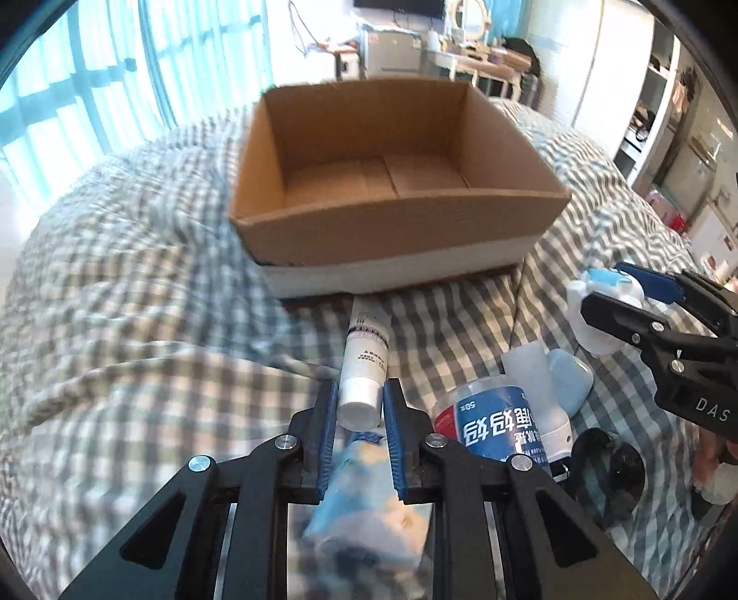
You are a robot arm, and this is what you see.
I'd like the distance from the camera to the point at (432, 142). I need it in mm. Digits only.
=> 266
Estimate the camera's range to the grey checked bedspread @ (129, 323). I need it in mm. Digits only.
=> 147
